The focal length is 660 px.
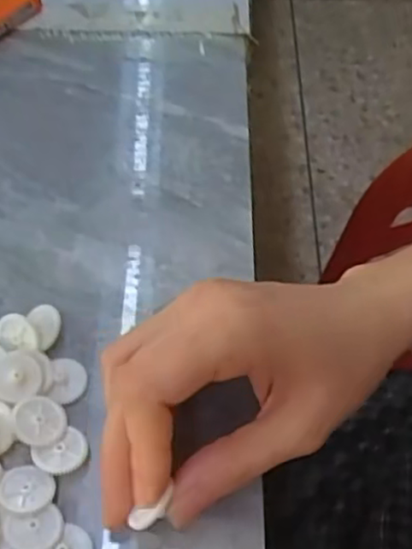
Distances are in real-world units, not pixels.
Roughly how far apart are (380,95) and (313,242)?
49.0cm

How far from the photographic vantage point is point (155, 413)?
21.9 centimetres

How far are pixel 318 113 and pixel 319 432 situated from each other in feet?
4.555

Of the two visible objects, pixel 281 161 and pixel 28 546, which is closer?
pixel 28 546

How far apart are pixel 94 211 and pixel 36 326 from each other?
80 mm

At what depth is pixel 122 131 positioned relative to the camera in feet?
1.240

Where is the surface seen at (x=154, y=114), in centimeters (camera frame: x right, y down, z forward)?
(-3.0, -9.2, 38.4)

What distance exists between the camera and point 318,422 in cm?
24.6

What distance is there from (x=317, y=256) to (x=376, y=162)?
295 mm

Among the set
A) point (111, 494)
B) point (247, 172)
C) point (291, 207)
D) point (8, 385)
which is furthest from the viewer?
point (291, 207)

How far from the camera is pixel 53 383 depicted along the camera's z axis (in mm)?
283

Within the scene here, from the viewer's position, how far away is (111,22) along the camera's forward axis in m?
0.430

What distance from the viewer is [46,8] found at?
1.420 ft

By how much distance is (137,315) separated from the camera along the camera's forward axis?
31.0 cm

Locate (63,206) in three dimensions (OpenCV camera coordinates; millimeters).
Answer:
(-75, -36, 347)

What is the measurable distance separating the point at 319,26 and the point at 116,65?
145.8 centimetres

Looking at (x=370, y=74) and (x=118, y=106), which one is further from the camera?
(x=370, y=74)

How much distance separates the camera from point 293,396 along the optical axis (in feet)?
0.794

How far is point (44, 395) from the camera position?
274mm

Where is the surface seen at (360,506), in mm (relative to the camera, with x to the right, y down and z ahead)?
(92, 139, 385)

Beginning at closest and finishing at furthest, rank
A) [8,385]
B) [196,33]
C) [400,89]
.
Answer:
[8,385] < [196,33] < [400,89]

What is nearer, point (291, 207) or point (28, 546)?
point (28, 546)
